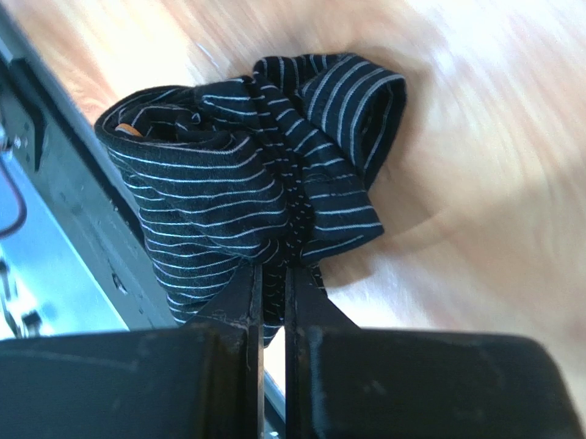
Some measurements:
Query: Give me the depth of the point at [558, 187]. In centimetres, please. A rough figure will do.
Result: approx. 10 cm
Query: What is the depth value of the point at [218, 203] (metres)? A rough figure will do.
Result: approx. 0.12 m
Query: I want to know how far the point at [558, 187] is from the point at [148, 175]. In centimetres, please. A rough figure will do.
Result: approx. 11 cm
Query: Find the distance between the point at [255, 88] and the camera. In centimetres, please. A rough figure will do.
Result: approx. 12 cm
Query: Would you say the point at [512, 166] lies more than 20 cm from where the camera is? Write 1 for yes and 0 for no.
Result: 0
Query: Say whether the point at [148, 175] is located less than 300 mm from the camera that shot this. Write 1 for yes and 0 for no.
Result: 1
